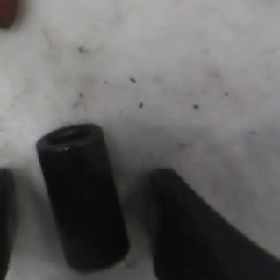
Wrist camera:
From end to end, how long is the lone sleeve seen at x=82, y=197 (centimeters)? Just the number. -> 3.8
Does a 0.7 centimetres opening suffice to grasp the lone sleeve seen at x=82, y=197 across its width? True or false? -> False
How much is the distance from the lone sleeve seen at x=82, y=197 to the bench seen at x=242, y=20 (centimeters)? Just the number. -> 6.3
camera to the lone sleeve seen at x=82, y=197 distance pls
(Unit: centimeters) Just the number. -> 10.9
